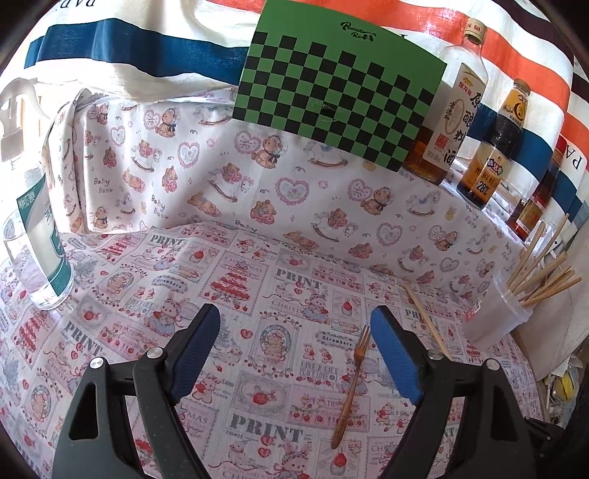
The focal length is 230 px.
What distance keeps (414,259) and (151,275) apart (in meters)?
0.337

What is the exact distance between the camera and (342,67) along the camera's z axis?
14.5cm

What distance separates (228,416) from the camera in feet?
0.404

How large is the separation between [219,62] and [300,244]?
257mm

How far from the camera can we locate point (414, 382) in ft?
0.200

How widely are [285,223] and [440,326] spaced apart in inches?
10.26

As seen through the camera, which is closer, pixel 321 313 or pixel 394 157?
pixel 394 157

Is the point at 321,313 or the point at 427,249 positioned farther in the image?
the point at 427,249

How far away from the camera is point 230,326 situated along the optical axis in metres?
0.184

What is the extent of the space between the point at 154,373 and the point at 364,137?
22.5cm

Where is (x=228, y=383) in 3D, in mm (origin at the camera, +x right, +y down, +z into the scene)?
(-49, 105, 144)

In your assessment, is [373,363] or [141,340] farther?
[373,363]

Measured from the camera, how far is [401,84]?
14.6 centimetres

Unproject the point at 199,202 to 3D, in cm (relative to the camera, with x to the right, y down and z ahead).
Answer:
(-11.9, -5.6, 26.6)

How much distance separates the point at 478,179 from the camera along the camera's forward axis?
0.245 meters

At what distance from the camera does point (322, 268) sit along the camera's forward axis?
0.932ft

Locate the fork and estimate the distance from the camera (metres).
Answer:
(352, 387), 0.164 metres

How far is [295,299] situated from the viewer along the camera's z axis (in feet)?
0.762
